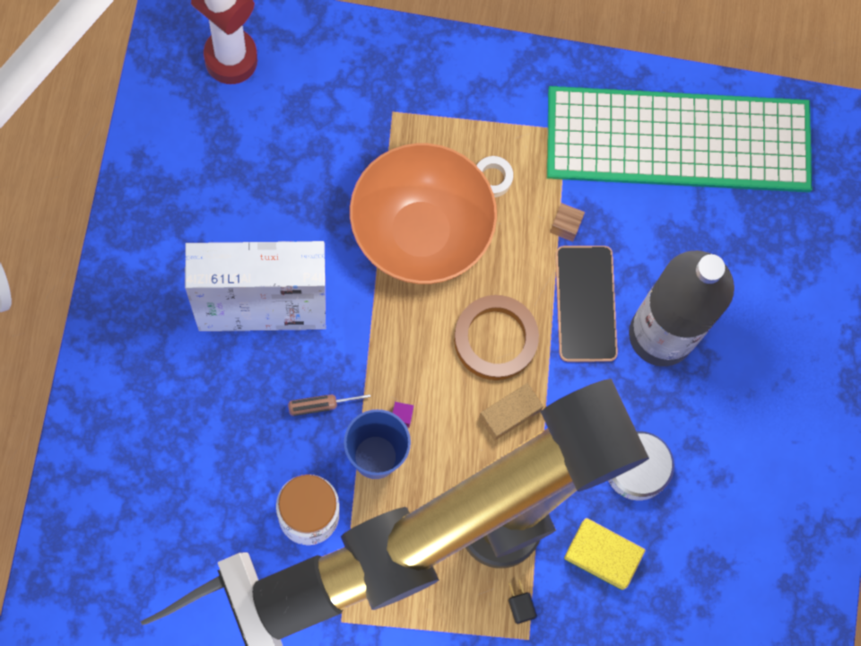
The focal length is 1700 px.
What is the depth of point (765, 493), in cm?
219.6
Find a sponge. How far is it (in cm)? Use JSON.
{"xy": [604, 554], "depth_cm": 213.3}
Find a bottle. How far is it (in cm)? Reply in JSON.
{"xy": [681, 308], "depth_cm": 199.8}
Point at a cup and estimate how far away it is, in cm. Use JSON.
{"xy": [377, 443], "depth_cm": 217.9}
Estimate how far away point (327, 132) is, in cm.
228.9
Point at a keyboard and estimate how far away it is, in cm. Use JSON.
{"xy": [679, 139], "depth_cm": 229.3}
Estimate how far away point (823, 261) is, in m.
2.280
